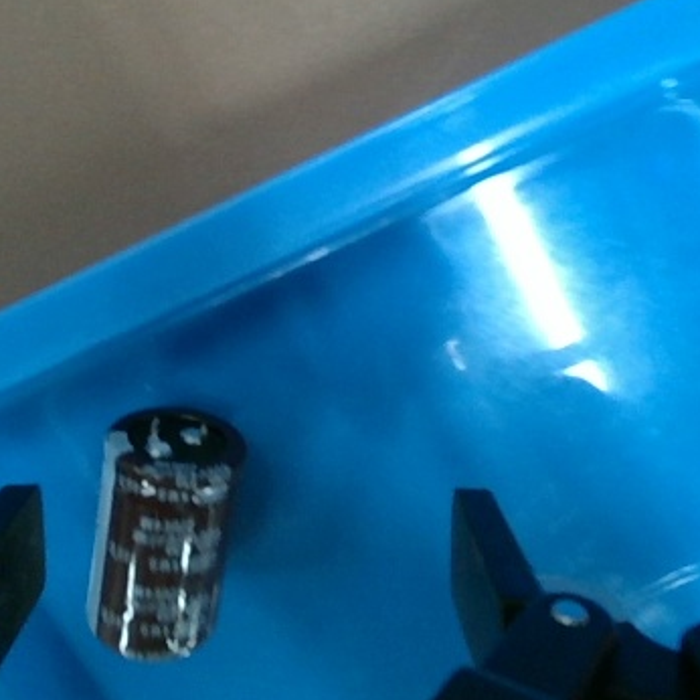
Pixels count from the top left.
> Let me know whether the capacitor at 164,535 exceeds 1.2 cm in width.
Yes.
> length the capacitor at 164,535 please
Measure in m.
Approximately 0.054 m.
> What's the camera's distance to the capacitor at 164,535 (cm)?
Roughly 16.0 cm from the viewpoint.
